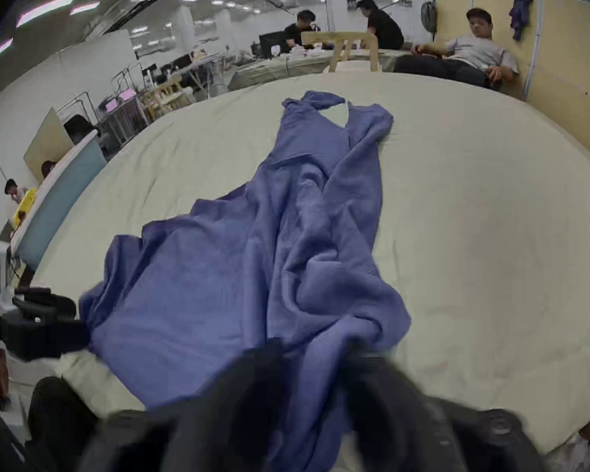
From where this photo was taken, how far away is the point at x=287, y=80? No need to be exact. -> approximately 80 centimetres
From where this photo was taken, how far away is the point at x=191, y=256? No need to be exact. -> approximately 23 centimetres
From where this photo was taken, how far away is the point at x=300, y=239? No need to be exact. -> approximately 17 centimetres
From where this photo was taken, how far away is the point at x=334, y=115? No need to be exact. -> approximately 42 centimetres
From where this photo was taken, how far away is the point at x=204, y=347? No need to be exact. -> approximately 16 centimetres
